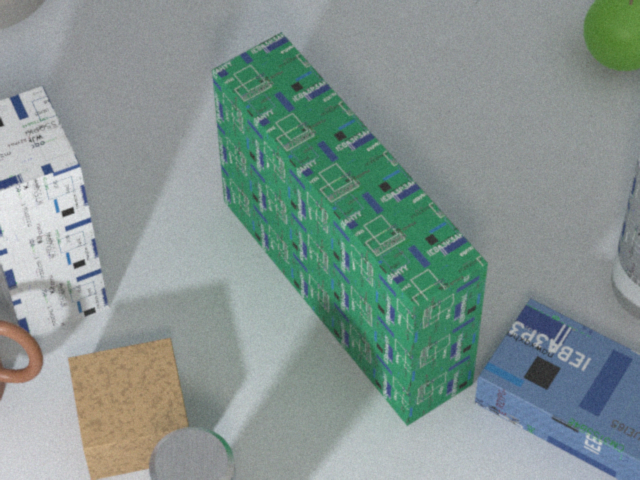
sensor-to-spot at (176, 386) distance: 1.3 m
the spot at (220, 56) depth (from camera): 1.5 m
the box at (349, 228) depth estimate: 1.2 m
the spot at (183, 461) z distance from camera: 1.1 m
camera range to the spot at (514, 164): 1.4 m
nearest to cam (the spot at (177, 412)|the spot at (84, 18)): the spot at (177, 412)
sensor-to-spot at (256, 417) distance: 1.3 m
